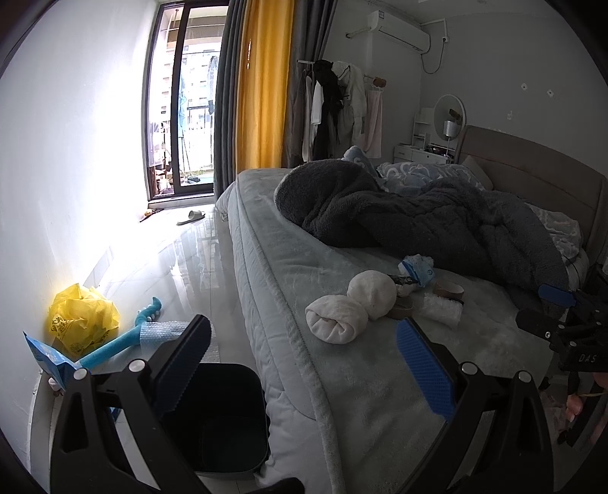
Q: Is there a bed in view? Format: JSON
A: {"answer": true}
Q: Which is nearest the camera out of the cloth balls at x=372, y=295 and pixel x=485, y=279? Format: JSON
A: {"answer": "cloth balls at x=372, y=295"}
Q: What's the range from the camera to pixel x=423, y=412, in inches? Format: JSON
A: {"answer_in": 6.9}
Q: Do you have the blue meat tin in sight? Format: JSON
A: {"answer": false}
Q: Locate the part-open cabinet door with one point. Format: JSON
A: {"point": null}
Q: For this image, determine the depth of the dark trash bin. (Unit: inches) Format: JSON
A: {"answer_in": 19.0}
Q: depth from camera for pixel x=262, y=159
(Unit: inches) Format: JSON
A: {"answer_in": 77.1}
